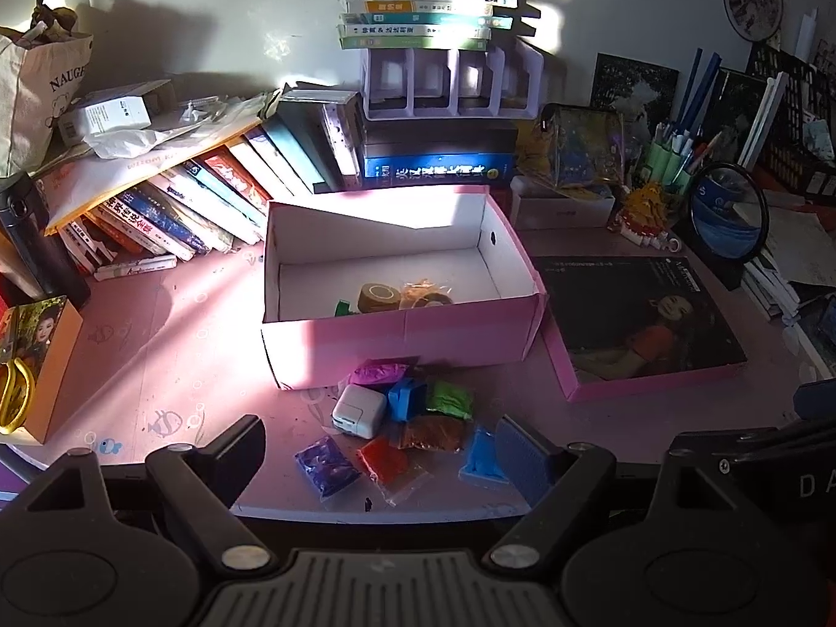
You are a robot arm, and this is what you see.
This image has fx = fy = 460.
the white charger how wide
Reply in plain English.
47 millimeters, roughly.
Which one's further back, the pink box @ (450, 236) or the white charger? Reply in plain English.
It's the pink box.
